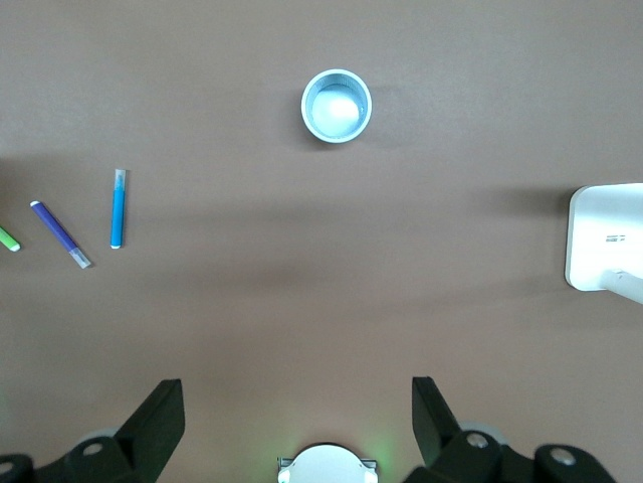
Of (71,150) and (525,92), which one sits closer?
(525,92)

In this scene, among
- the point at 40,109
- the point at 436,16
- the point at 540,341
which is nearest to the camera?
the point at 436,16

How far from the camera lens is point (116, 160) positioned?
61.6 centimetres

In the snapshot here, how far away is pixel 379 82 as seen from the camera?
57.4cm

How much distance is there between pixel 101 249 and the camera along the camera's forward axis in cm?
65.4

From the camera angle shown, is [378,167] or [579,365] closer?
[378,167]

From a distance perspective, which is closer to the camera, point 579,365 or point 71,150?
point 71,150

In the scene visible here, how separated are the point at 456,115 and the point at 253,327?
0.48 meters

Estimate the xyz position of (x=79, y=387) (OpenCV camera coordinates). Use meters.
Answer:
(-0.458, 0.271, 0.722)

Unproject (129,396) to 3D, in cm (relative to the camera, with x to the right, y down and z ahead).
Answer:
(-36.5, 28.8, 72.2)

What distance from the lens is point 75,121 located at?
1.981 ft

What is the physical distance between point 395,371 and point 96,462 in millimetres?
641

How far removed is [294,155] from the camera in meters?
0.60

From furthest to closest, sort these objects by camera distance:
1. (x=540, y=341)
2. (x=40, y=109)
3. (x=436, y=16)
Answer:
(x=540, y=341) > (x=40, y=109) > (x=436, y=16)

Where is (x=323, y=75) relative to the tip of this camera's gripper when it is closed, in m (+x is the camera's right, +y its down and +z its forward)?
(0.010, -0.274, 0.333)

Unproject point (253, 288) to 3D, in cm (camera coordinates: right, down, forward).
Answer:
(-11.9, 7.7, 66.0)

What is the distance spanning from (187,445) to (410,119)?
71.5cm

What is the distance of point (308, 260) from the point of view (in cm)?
64.4

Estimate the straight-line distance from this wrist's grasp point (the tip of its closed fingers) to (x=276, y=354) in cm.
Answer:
54.7

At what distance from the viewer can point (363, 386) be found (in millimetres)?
697

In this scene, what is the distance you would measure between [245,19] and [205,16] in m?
0.06

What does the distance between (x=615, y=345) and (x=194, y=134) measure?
783 millimetres

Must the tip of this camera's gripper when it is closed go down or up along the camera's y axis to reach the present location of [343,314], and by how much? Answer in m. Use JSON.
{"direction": "down", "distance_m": 0.062}

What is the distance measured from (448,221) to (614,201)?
0.25 metres

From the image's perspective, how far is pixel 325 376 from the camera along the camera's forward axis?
695mm

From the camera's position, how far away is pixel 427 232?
0.63 m

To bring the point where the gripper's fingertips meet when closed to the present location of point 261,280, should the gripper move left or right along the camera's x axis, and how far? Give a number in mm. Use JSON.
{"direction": "left", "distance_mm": 94}
